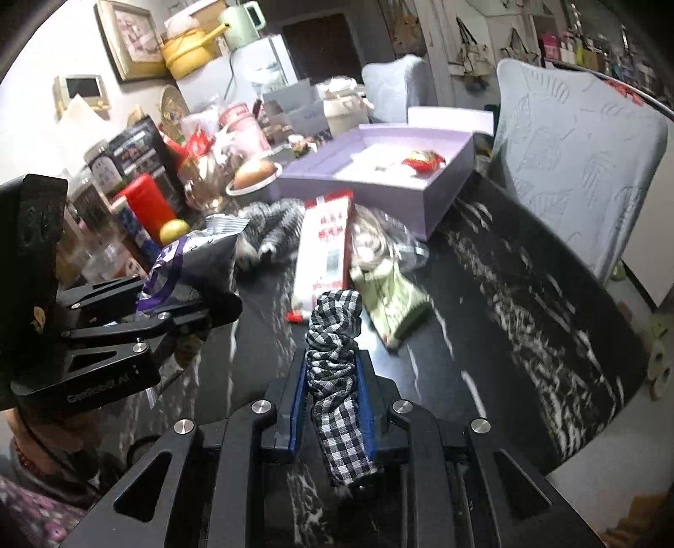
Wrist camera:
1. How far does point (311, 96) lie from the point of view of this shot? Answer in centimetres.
around 69.4 cm
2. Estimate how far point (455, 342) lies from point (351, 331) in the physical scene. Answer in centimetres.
around 10.2 cm
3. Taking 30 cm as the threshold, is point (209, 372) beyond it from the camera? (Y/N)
N
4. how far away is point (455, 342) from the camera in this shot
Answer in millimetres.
around 172 mm
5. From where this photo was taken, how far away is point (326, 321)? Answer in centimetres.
around 11.8 cm
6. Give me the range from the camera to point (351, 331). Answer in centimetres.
around 11.4 cm
